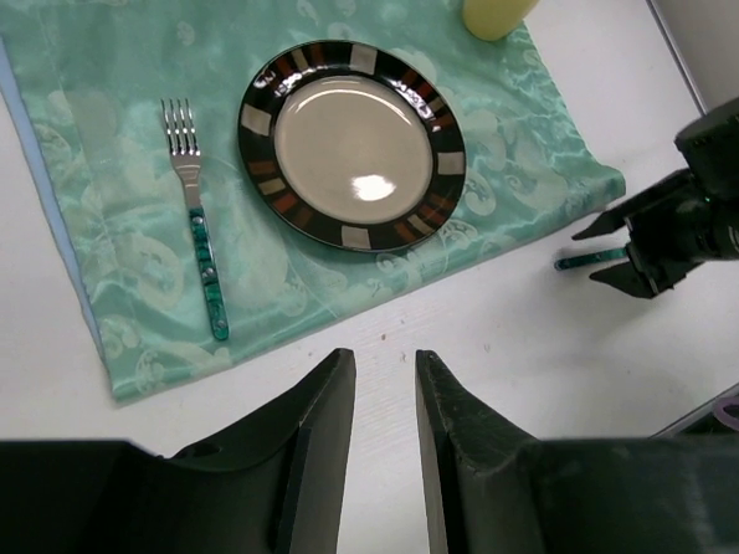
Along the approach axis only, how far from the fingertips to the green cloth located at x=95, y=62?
Around 34.7 cm

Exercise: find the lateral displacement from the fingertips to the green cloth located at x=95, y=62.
Left by 25.9 cm

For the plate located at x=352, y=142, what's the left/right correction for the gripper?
Left by 4.1 cm

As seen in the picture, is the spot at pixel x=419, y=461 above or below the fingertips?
Below

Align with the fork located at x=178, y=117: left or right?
Left

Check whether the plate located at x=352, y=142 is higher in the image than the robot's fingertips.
Yes

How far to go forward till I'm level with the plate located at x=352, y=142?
Around 34.5 cm

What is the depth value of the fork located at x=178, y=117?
Around 43.0 cm

